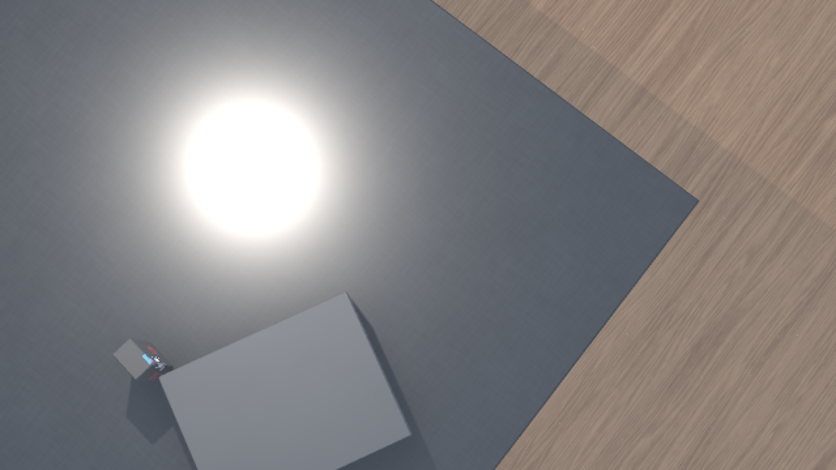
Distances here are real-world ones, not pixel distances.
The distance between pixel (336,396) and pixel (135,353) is 7.1 in.
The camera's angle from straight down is 8 degrees.
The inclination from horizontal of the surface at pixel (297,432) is 0 degrees.
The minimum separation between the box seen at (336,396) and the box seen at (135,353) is 0.3 in.
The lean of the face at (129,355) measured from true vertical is 90 degrees.
